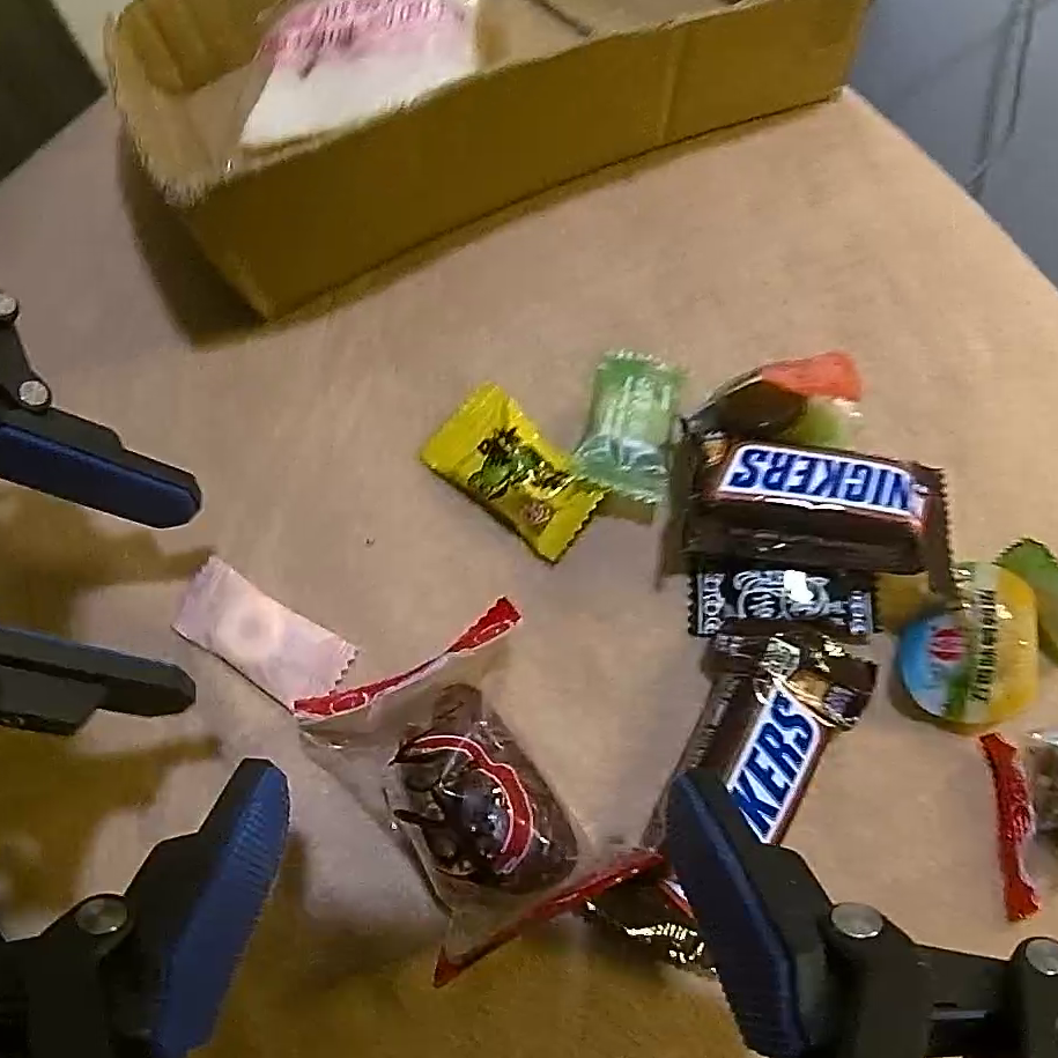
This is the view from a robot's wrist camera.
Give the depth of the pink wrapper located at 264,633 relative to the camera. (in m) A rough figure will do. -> 0.18 meters.
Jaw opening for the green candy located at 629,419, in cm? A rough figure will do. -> 2 centimeters.
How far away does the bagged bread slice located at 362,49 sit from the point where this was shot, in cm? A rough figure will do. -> 18 centimeters.
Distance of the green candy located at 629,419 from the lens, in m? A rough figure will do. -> 0.17 meters.
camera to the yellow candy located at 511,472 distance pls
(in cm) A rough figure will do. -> 17 centimeters.
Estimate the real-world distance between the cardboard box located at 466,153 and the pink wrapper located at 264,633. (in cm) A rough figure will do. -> 14 centimeters.
